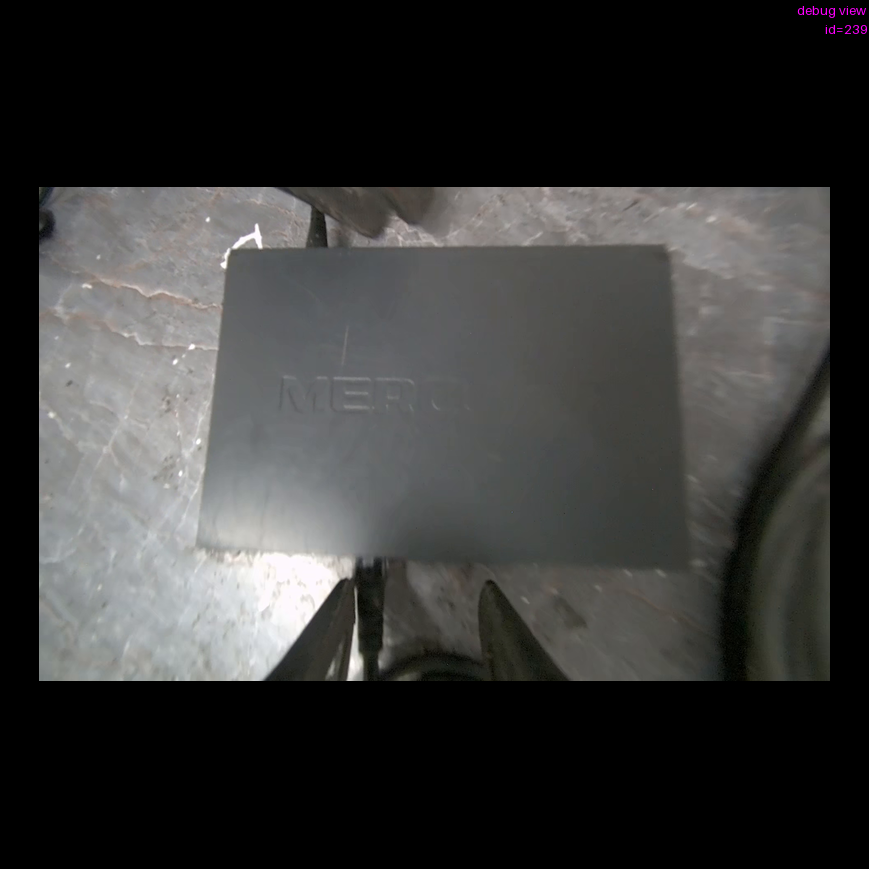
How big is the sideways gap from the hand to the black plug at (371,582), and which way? 17 mm to the left.
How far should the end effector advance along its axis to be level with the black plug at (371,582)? 11 mm.
